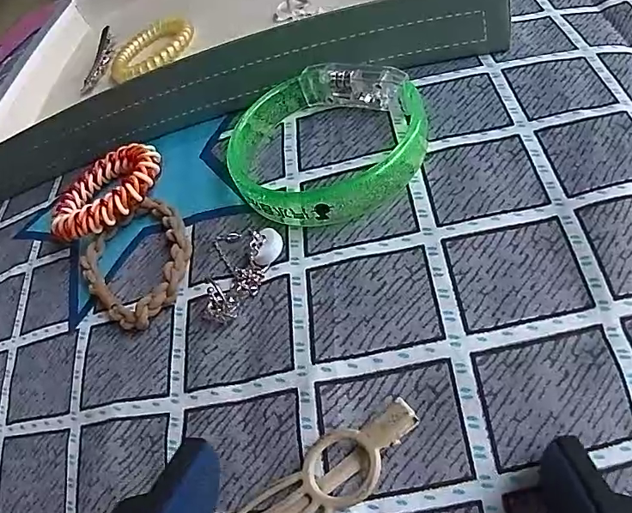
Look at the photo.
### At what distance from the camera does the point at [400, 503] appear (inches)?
About 4.6 in

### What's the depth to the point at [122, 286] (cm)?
About 19.1 cm

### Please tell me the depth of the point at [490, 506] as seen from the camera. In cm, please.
About 11.0 cm

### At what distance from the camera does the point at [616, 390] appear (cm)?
About 11.5 cm

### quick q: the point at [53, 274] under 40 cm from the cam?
Yes

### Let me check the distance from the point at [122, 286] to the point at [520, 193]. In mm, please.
About 145 mm

